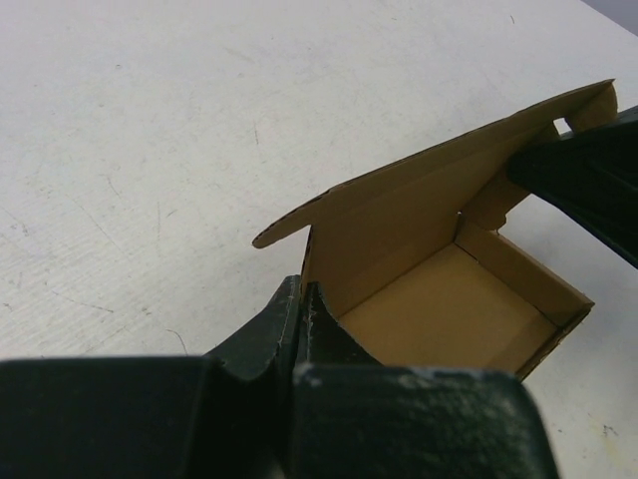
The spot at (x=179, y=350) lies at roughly 19 centimeters from the camera.
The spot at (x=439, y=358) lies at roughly 21 centimeters from the camera.
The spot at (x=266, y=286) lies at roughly 22 centimeters from the camera.
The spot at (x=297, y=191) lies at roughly 25 centimeters from the camera.
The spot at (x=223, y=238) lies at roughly 23 centimeters from the camera.
